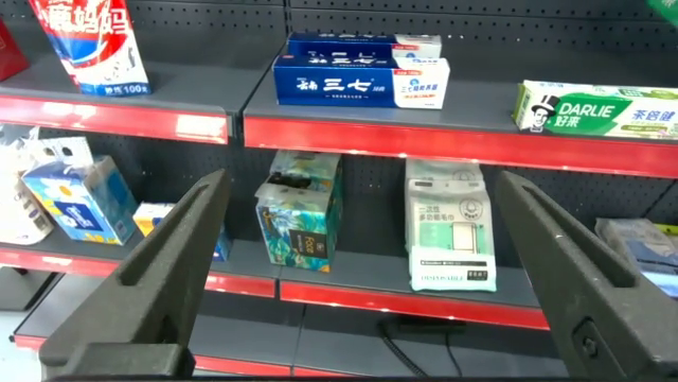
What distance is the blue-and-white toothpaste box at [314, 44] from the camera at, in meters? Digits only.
0.519
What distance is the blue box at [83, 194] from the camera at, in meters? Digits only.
0.689
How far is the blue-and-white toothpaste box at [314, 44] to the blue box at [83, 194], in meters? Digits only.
0.556
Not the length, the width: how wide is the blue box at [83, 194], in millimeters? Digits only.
209
